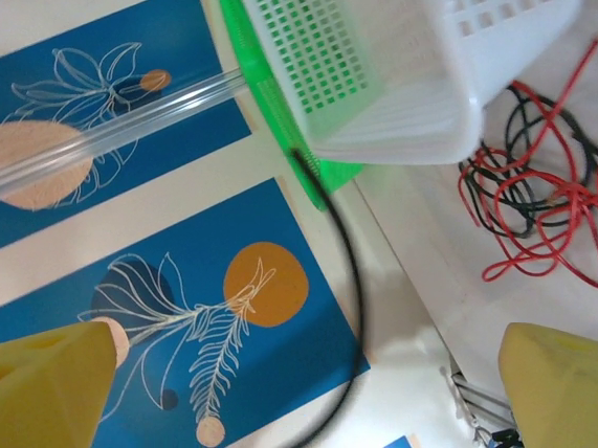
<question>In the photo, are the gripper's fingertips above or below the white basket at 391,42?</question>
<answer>below</answer>
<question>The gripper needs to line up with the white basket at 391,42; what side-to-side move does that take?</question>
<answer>right 0.082 m</answer>
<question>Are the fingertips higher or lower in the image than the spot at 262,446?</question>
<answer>higher</answer>
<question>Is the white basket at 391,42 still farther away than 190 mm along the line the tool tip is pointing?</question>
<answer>yes</answer>
